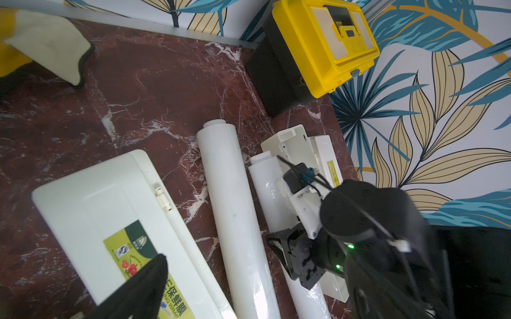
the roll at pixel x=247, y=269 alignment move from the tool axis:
0.010 m to the left / 0.164 m down.
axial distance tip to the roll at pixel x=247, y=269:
0.102 m.
